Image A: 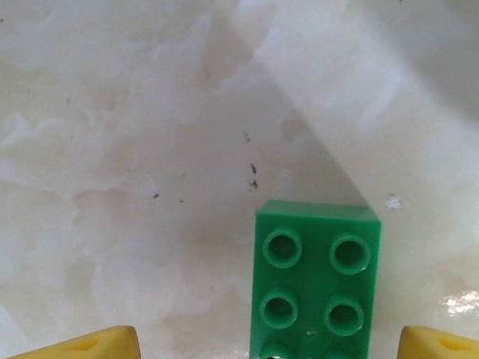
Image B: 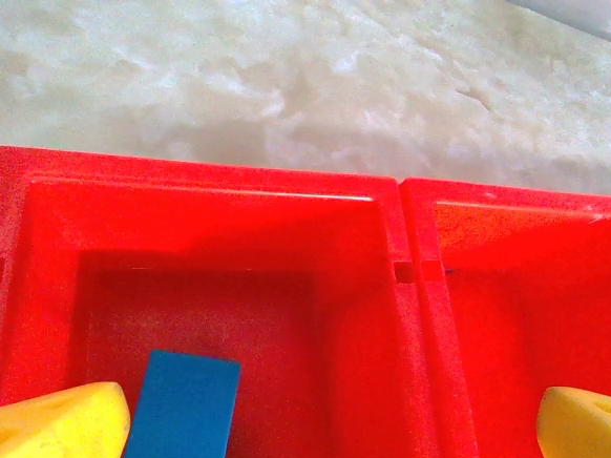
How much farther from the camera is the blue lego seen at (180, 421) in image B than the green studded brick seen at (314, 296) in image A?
4.7 centimetres
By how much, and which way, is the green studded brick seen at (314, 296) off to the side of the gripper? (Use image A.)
right 1.1 centimetres
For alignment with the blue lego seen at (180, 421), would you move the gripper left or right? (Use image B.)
left
